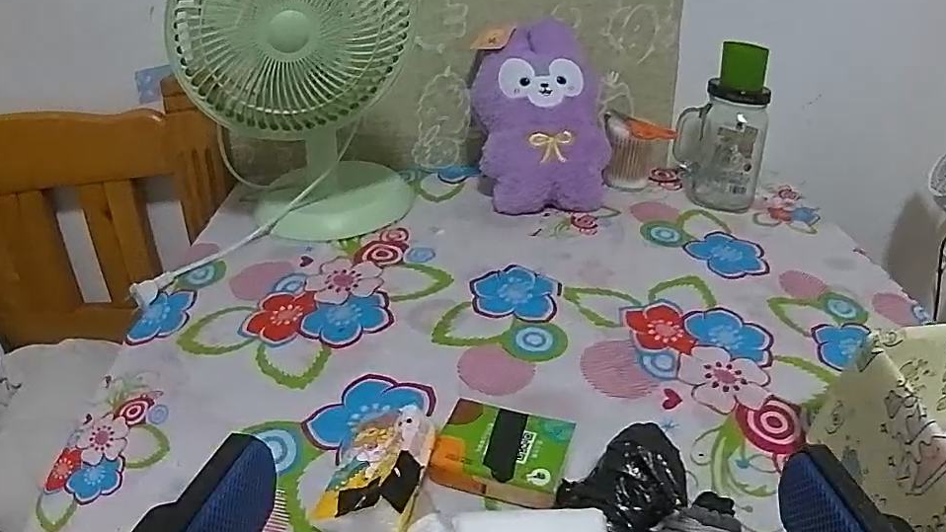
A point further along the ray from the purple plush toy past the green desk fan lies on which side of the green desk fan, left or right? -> Left.
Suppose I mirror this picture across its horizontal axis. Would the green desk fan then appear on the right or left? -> Left.
